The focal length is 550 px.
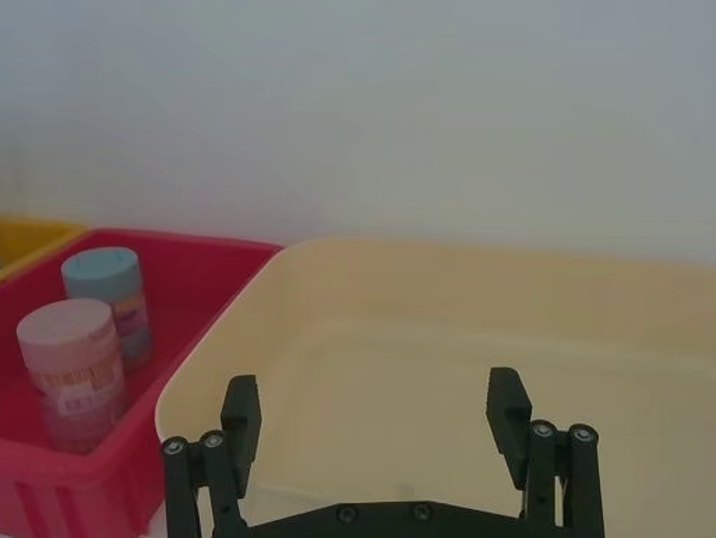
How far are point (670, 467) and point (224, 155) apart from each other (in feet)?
1.241

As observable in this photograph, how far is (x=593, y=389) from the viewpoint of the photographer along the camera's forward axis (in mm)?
381

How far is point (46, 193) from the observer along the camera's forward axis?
491 mm

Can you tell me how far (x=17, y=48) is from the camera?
434 millimetres

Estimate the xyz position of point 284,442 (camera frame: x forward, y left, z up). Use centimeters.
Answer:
(33.7, 4.6, -10.7)

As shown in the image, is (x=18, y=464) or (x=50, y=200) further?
(x=50, y=200)

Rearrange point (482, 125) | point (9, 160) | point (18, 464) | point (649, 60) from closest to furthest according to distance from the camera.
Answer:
point (18, 464) < point (649, 60) < point (482, 125) < point (9, 160)

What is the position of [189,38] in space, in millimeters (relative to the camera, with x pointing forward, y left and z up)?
(405, 126, 172)

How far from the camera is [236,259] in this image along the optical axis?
432 mm

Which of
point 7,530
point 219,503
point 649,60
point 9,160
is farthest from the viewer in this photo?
point 9,160

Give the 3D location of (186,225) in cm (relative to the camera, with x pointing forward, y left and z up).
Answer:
(47.5, 14.9, 3.8)

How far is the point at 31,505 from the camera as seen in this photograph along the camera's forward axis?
244 millimetres

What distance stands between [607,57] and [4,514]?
0.419 meters

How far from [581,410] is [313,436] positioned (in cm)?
17.8

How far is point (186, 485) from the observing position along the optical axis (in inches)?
5.32

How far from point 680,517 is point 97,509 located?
0.296m

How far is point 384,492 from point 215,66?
12.62 inches

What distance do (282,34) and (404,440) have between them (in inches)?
11.38

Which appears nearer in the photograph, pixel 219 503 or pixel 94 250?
pixel 219 503

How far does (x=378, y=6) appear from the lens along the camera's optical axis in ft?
1.195

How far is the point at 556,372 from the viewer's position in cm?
39.5

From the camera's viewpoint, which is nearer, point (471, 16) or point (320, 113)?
point (471, 16)

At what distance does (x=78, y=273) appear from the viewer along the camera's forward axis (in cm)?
34.8
